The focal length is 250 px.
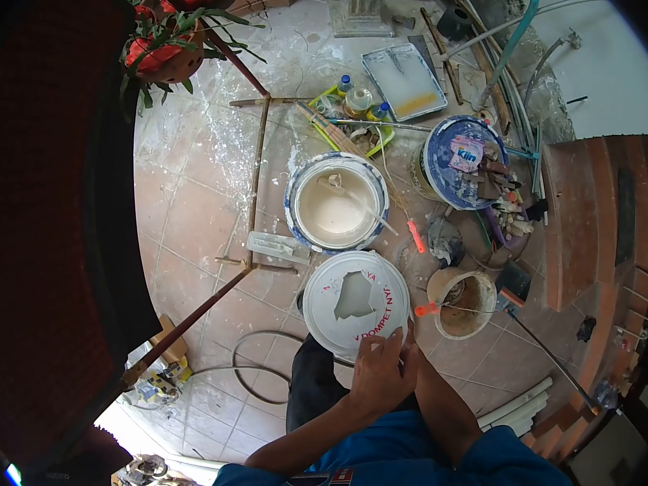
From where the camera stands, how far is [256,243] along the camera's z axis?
39.98 inches

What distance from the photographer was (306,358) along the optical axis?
704 millimetres

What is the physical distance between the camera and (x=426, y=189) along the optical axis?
86.1cm

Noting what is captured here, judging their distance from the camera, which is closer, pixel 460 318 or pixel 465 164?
pixel 465 164

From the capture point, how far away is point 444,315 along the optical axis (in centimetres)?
103.6

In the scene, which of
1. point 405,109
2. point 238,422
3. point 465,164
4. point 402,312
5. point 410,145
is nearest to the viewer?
point 402,312

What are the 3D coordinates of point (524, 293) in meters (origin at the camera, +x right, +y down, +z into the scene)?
(1.120, 0.270, 1.028)

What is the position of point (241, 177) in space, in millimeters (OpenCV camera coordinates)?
(-374, -303, 1063)

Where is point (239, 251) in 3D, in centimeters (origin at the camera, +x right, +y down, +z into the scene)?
(-38.4, 3.9, 109.4)

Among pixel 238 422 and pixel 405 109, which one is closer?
pixel 405 109

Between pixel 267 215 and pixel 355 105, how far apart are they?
60.4cm

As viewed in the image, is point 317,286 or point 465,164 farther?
point 465,164

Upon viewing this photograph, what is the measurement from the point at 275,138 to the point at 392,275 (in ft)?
2.88

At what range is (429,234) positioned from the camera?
1.03 m

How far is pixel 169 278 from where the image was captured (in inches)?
46.29

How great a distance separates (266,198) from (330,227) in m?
0.49

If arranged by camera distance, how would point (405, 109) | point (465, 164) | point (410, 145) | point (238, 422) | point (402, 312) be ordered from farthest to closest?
point (238, 422) → point (410, 145) → point (405, 109) → point (465, 164) → point (402, 312)

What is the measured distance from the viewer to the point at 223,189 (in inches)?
42.09

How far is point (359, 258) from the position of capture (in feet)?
1.36

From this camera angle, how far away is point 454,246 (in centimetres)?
91.4

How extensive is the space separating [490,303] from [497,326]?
47.7cm

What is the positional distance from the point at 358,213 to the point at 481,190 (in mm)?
395

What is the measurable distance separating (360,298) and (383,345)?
18.7cm
